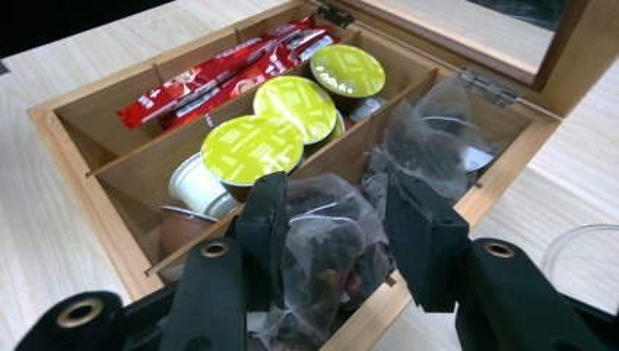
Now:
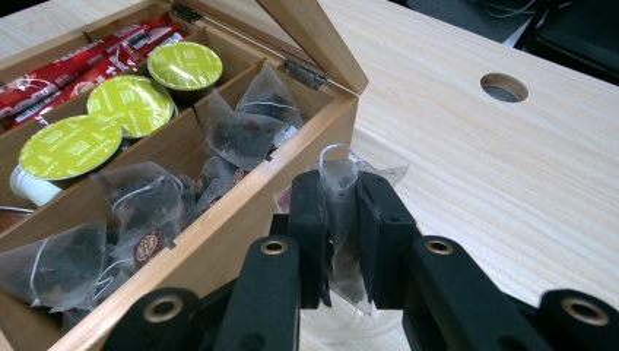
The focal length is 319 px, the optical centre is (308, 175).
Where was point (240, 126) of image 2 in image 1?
[426, 143]
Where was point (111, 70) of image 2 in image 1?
[270, 70]
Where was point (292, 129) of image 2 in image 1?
[474, 152]
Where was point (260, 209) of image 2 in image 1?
hidden
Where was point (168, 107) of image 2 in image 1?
[332, 114]
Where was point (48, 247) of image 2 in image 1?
hidden
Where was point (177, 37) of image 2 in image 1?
[328, 40]
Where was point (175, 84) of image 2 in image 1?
[341, 89]
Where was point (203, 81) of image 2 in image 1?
[368, 88]
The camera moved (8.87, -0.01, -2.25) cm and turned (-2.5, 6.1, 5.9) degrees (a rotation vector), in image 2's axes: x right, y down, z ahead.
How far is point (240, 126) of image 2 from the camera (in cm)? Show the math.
Same point in image 1: (426, 143)
Lens distortion: small
Corrected for the turn = (426, 143) rotated by (2.5, -6.1, -5.9) degrees = (385, 120)
Disparity in x = 385 - 240 = 145 px
Pixels from centre = 385 - 308 = 77 px
Depth = (focal length * move right - pixels from centre * move ahead) / disparity = (319 * 8.87 - 77 * (-2.25)) / 145 = (2829.53 - (-173.25)) / 145 = 3002.78 / 145 = 20.7 cm
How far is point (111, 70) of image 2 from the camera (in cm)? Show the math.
Same point in image 1: (270, 70)
Lens distortion: small
Corrected for the turn = (270, 70) rotated by (2.5, -6.1, -5.9) degrees = (222, 58)
Disparity in x = 222 - 111 = 111 px
Pixels from centre = 222 - 308 = -86 px
Depth = (focal length * move right - pixels from centre * move ahead) / disparity = (319 * 8.87 - (-86) * (-2.25)) / 111 = (2829.53 - 193.5) / 111 = 2636.03 / 111 = 23.7 cm
